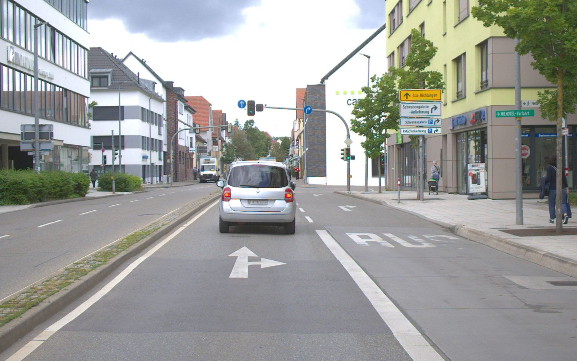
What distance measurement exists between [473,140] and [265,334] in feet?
123

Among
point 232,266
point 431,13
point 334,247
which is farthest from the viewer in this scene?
point 431,13

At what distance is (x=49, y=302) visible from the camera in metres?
10.2

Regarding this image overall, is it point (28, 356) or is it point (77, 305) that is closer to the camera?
point (28, 356)

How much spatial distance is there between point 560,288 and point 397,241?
7540mm

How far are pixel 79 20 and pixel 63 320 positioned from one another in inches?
2548

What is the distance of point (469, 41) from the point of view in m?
44.7

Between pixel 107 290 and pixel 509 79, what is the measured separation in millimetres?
28870

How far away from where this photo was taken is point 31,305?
995 centimetres

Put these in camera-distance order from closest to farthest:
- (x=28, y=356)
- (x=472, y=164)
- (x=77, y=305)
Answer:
(x=28, y=356) < (x=77, y=305) < (x=472, y=164)

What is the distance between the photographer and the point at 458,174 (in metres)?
48.0

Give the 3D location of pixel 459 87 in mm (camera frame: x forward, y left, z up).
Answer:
(47743, -7998, 4082)

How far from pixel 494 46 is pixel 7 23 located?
87.9 feet

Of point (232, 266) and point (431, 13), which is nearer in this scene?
point (232, 266)

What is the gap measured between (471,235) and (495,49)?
2008 centimetres

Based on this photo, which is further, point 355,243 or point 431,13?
point 431,13

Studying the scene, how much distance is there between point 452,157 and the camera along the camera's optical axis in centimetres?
4988

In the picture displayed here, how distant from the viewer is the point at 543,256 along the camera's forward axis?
16.2 meters

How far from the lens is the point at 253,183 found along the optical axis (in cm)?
2138

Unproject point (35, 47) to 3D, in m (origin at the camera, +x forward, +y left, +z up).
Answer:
(58.17, 14.22, 7.23)

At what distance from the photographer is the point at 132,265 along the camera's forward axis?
1494 cm

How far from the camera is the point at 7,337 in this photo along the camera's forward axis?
325 inches

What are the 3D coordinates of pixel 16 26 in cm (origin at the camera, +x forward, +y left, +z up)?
(5528, 1453, 799)
